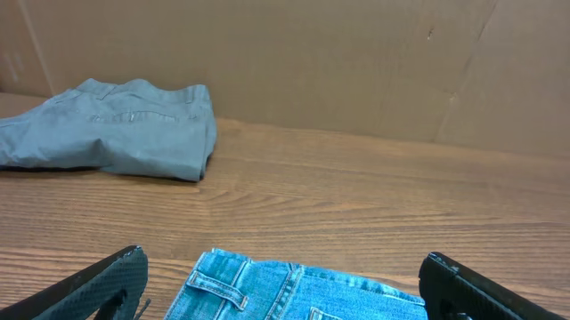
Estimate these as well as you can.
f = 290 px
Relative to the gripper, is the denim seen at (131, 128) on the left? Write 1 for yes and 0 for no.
1
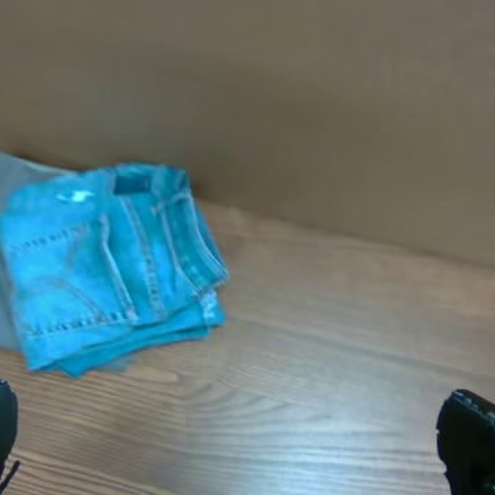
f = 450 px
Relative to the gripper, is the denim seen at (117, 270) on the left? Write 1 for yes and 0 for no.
1
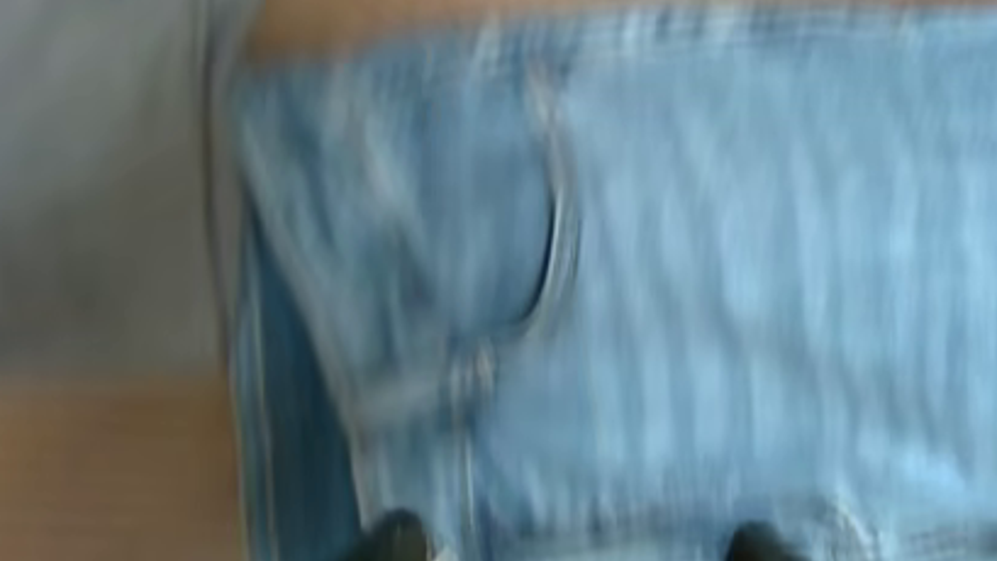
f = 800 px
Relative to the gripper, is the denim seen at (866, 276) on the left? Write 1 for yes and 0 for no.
0
